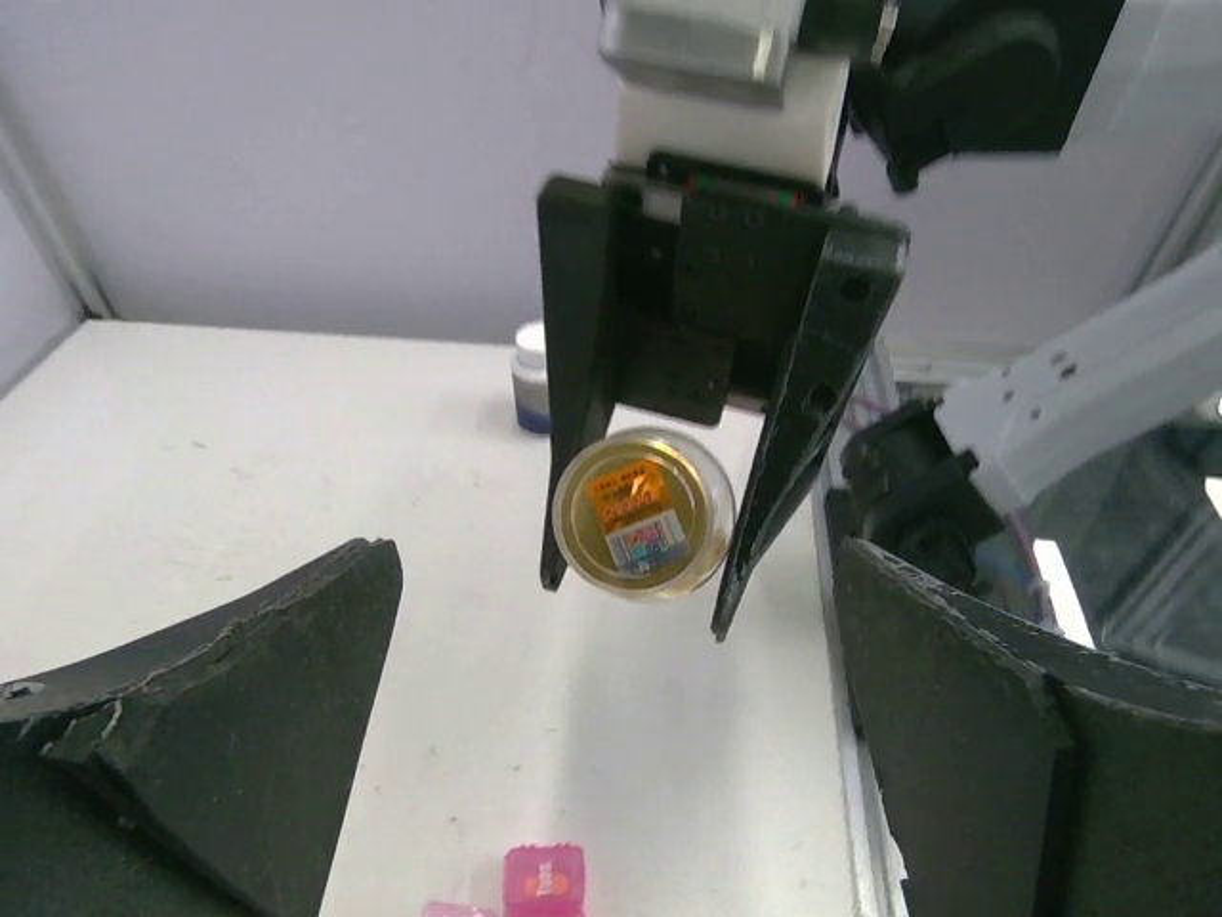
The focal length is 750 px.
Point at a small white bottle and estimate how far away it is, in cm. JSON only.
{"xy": [527, 342], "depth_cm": 57.2}
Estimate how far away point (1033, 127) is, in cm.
24.8
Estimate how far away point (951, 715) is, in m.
0.094
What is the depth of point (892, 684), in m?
0.115
